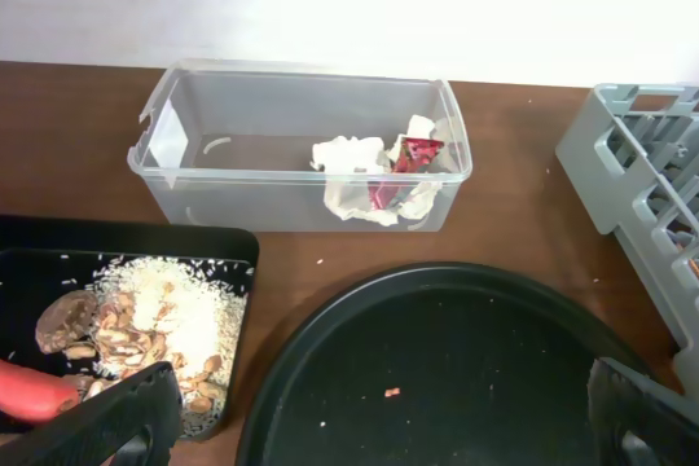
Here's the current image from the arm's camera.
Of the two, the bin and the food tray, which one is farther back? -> bin
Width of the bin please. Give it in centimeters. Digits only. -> 18.8
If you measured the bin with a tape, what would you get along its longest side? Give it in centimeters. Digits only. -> 31.2
